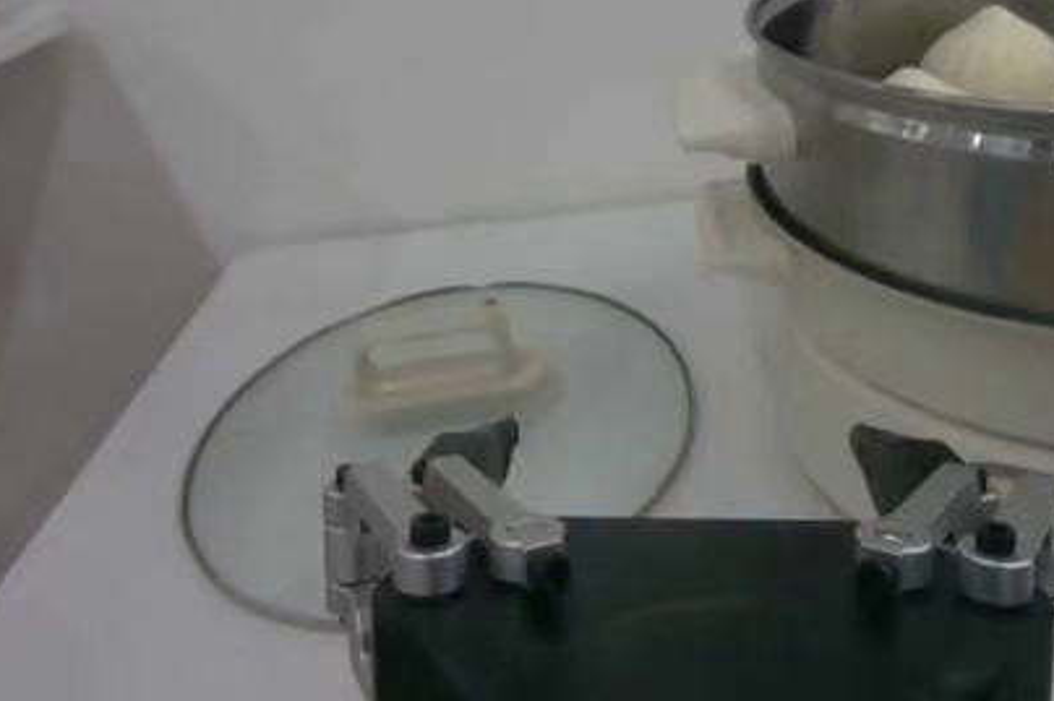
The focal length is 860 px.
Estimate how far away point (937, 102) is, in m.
0.274
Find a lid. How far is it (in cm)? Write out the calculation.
Position in the image: (452, 358)
Edge pixels: (182, 528), (675, 349)
Size in the image = √((675 − 182)² + (528 − 349)²) = 524 px
True size ≈ 28.3 cm
Depth = focal length × true size ÷ size in the image = 860 × 28.3 ÷ 524 = 46.4 cm
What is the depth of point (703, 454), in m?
0.458
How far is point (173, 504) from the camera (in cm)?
45.1
